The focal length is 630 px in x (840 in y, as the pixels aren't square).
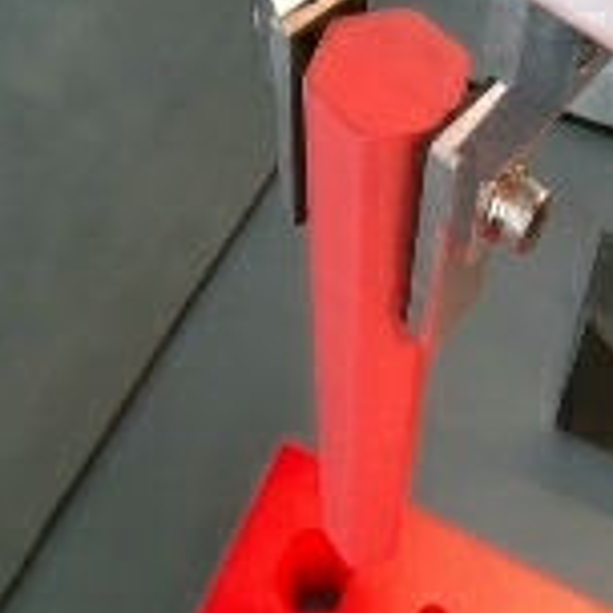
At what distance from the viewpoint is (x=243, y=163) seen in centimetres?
50.0

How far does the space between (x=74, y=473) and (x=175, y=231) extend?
0.144m

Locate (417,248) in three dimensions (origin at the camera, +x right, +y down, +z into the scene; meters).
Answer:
(0.023, -0.009, 0.129)

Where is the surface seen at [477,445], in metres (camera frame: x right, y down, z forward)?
(0.103, 0.063, 0.373)

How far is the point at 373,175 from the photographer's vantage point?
4.80 inches

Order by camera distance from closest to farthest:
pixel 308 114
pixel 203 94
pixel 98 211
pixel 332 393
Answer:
1. pixel 308 114
2. pixel 332 393
3. pixel 98 211
4. pixel 203 94

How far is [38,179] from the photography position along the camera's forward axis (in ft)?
1.279

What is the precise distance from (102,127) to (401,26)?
13.06 inches

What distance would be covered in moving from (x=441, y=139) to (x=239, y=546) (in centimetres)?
21.8

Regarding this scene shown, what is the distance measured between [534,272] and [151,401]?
0.888 feet

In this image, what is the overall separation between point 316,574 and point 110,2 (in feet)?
1.033

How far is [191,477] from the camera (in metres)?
0.375

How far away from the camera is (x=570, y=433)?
1.219ft

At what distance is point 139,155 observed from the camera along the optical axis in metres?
0.439

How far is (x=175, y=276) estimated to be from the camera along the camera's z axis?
44.2 centimetres

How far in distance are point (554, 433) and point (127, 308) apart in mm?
275

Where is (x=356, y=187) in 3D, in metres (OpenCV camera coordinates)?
(0.010, -0.017, 0.125)

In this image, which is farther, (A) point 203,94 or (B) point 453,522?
(A) point 203,94

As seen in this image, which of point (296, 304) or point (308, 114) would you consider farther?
point (296, 304)

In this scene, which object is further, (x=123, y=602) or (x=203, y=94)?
(x=203, y=94)

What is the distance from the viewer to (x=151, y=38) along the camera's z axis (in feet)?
1.503

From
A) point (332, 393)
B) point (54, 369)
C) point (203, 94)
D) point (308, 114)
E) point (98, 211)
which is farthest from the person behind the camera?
point (203, 94)

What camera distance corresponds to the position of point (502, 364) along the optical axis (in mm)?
402
